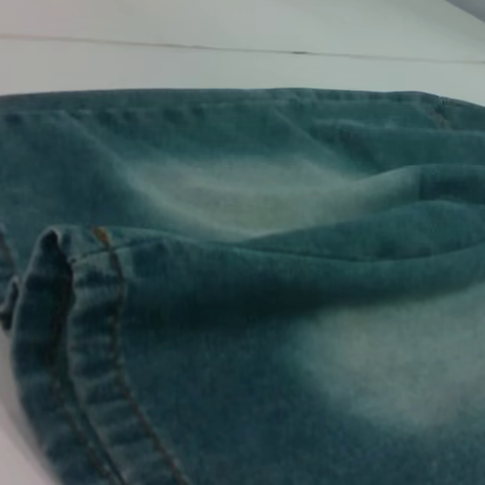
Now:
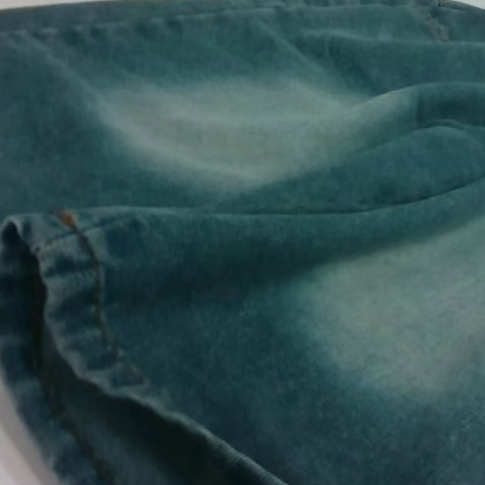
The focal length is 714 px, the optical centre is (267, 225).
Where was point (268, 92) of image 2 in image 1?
[281, 168]
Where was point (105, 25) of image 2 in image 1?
[135, 109]
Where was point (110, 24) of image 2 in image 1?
[140, 108]
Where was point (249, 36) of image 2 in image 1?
[265, 123]
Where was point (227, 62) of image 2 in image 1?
[244, 143]
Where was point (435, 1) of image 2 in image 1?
[439, 99]
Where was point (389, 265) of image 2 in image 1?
[390, 318]
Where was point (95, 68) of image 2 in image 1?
[125, 143]
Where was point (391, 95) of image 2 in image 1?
[395, 173]
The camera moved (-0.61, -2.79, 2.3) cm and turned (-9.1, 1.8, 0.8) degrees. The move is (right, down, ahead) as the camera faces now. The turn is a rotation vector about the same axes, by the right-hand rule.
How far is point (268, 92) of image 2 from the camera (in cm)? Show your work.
Same point in image 1: (281, 168)
Lens distortion: small
Corrected for the turn = (281, 168) rotated by (9.1, -1.8, -0.8) degrees = (257, 51)
Parallax in y = 51 - 92 = -41 px
Pixels from centre = 51 - 225 = -174 px
Depth = (focal length · move down - pixels from centre · move ahead) / parallax = (714 · (-2.79) - (-174) · 2.3) / (-41) = (-1992.06 - (-400.2)) / (-41) = -1591.86 / (-41) = 38.8 cm
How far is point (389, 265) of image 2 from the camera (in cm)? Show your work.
Same point in image 1: (390, 318)
Lens distortion: small
Corrected for the turn = (390, 318) rotated by (9.1, -1.8, -0.8) degrees = (367, 202)
Parallax in y = 202 - 265 = -63 px
Pixels from centre = 202 - 225 = -23 px
Depth = (focal length · move down - pixels from centre · move ahead) / parallax = (714 · (-2.79) - (-23) · 2.3) / (-63) = (-1992.06 - (-52.9)) / (-63) = -1939.16 / (-63) = 30.8 cm
